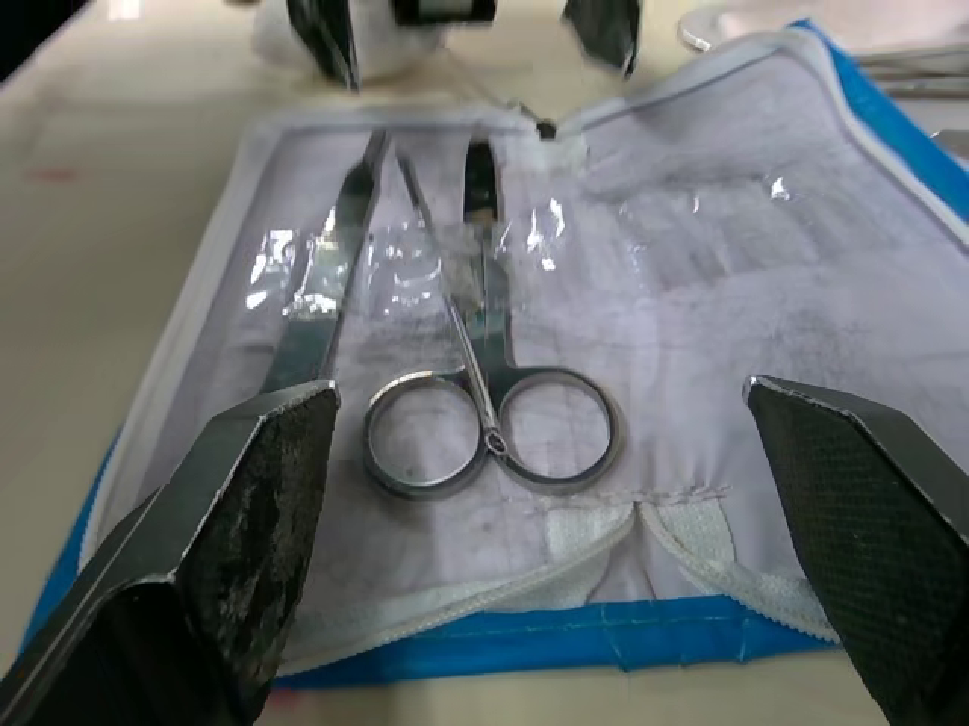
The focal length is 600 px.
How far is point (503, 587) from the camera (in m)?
0.09
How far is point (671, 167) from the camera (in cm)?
15.9
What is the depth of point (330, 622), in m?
0.08
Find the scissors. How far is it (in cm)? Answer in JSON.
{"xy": [489, 377], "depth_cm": 11.3}
